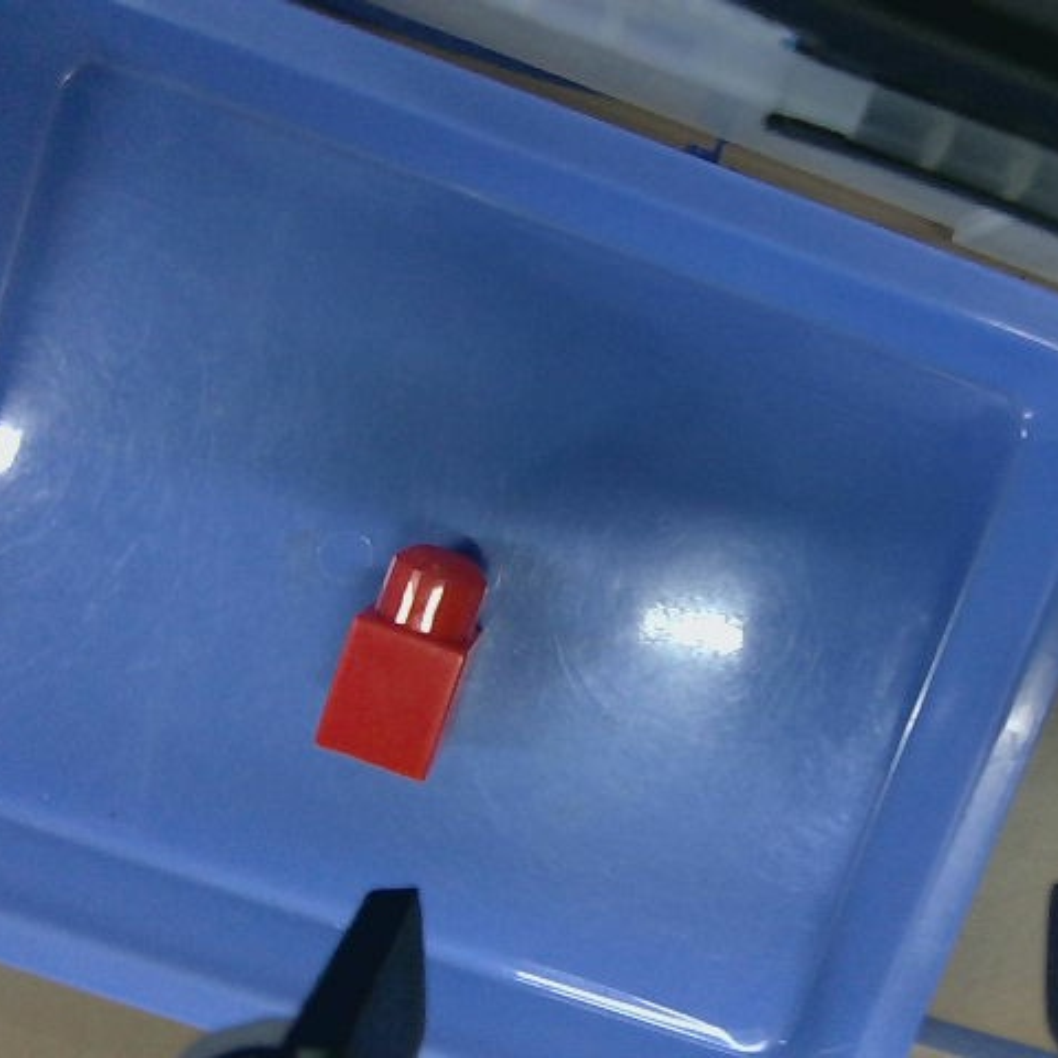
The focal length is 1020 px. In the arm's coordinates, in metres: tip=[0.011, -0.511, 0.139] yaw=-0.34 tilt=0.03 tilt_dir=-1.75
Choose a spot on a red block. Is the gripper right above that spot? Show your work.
Red block: at (406, 649)
Where the gripper would land: (700, 664)
Error right in the picture ≈ -0.077 m
Error up in the picture ≈ 0.013 m
Picture right, in the arm's axes = (cos(yaw), sin(yaw)) = (cos(-0.34), sin(-0.34)) = (0.943, -0.333)
Picture up, in the arm's axes = (-sin(yaw), cos(yaw)) = (0.333, 0.943)
Move = error right · picture right + error up · picture up = -0.077 · (0.943, -0.333) + 0.013 · (0.333, 0.943) = (-0.068, 0.038) m
New position = tip + move = (0.011, -0.511) + (-0.068, 0.038) = (-0.057, -0.473) m
Length of the move = √((-0.068)² + 0.038²) = 0.078 m
Lined up (within 0.02 m)? 0.078 ≥ 0.02, so no
